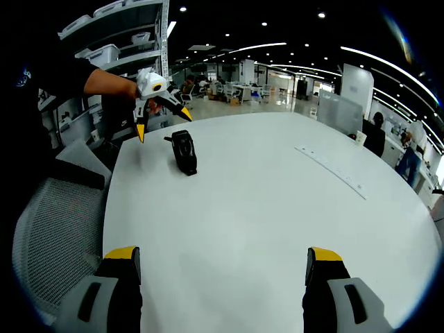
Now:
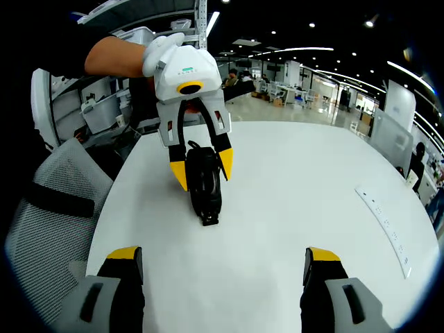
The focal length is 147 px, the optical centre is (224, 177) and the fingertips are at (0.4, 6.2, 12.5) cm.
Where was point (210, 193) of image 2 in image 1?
[189, 155]
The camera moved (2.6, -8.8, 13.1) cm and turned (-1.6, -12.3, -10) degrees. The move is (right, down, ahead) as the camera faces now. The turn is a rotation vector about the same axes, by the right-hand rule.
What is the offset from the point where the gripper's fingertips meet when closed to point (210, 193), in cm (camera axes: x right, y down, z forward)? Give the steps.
In image 1: (189, 155)
Lens distortion: small
With the camera's turn undone = (189, 155) rotated by (1.6, 12.3, 10) degrees = (226, 148)
Shift in y = 148 − 193 = -45 px
Pixels from centre = 148 − 177 = -29 px
Depth = (focal length × move down − pixels from centre × move ahead) / shift = (147 × (-8.8) − (-29) × 13.1) / (-45) = (-1293.6 − (-379.9)) / (-45) = -913.7 / (-45) = 20.3 cm
Right of the camera = (x − centre x) × depth / focal length = (210 − 224) × 20.3 / 147 = -1.9 cm
Down from the camera = (y − centre y) × depth / focal length = (193 − 177) × 20.3 / 147 = 2.2 cm
From the fingertips = (right, down, depth) − fingertips = (-1.9, 2.2, 20.3) − (0.4, 6.2, 12.5) = (-2.3, -4.0, 7.8) cm
If I closed now, would that point be between the fingertips? no
